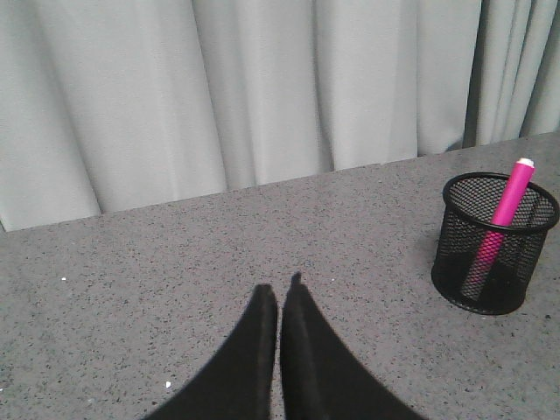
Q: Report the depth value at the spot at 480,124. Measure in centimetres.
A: ~66.4 cm.
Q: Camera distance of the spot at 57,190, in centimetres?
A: ~50.2 cm.
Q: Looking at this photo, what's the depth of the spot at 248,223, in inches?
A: ~20.1 in.
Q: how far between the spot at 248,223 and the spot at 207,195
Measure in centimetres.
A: ~8.7 cm.
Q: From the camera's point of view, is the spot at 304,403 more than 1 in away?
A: Yes.
